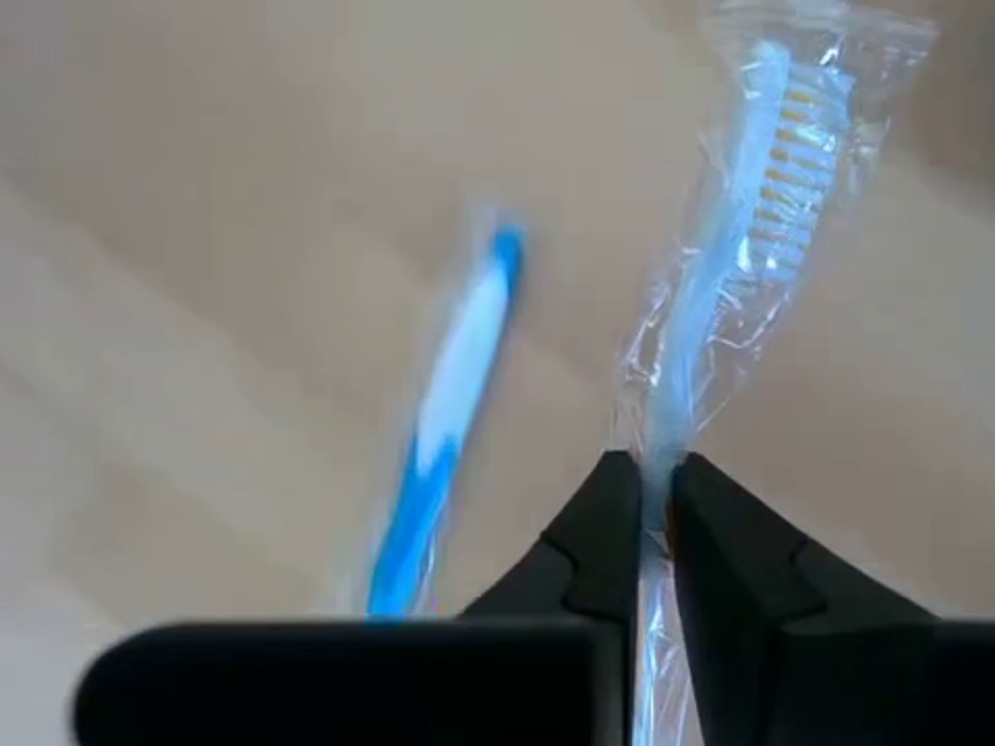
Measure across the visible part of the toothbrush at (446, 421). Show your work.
Physical span ~ 1.5 cm
Edge pixels: (417, 413), (469, 428)
Span in pixels = sqrt((469 - 417)**2 + (428 - 413)**2) = 54 px
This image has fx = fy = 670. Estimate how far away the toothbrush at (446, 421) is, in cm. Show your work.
Distance from the camera = focal length * physical span / span in pixels = 670 * 1.5 / 54 = 18.6 cm
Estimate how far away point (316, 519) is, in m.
0.195
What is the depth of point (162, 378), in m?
0.202
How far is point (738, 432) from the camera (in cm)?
17.8
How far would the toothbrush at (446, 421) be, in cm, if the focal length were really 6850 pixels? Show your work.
Distance from the camera = focal length * physical span / span in pixels = 6850 * 1.5 / 54 = 190.3 cm
